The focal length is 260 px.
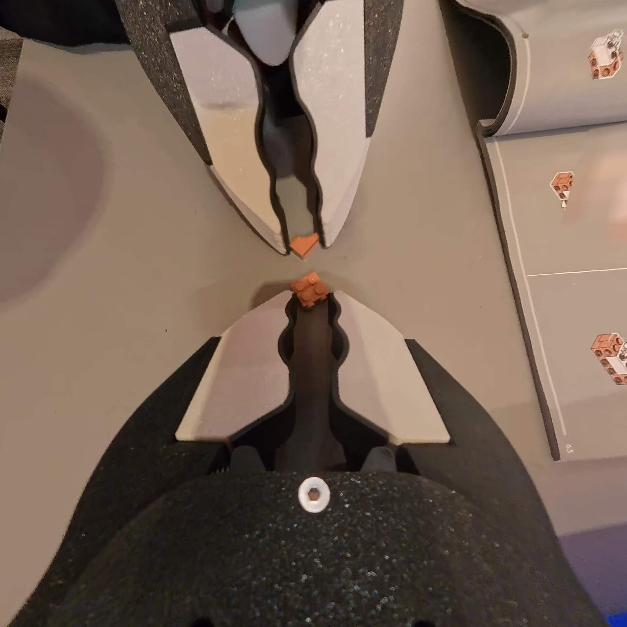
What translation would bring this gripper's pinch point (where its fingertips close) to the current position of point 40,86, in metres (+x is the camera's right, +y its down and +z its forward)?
(-0.194, -0.152, 0.043)

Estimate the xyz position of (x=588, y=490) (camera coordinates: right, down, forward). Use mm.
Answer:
(133, 85, 127)

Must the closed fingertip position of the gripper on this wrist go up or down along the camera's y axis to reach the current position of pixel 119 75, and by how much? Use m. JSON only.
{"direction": "up", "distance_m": 0.160}

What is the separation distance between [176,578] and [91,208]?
0.205m

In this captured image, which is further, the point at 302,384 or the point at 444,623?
the point at 302,384

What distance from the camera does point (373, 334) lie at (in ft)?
0.319

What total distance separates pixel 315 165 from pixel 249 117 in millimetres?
32

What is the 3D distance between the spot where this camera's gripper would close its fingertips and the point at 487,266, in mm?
102

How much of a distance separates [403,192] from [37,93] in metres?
0.265

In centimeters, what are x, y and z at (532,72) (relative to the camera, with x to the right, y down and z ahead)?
(11.0, -12.1, 13.2)

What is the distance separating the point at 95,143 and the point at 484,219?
10.04 inches

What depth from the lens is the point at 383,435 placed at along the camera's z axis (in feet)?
0.211

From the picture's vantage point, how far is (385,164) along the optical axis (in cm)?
16.6

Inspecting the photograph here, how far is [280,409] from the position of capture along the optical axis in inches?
2.74

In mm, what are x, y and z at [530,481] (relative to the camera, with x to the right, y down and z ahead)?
(46, 36, 56)

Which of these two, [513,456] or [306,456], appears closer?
[513,456]

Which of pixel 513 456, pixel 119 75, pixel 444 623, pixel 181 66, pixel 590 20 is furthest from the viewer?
pixel 119 75

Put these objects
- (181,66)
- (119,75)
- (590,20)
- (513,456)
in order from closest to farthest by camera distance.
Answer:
1. (513,456)
2. (181,66)
3. (590,20)
4. (119,75)

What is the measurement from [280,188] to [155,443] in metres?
0.151

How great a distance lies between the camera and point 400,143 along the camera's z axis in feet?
0.554

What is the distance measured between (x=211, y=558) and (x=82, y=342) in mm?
159

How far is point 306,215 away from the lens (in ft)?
0.528

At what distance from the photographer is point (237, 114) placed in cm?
10.5

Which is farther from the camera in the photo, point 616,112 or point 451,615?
point 616,112

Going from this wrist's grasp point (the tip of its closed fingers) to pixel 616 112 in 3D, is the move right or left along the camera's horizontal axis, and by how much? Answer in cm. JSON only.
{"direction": "right", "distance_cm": 17.0}

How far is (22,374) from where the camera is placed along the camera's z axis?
147 mm

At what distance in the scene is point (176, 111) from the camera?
104 mm
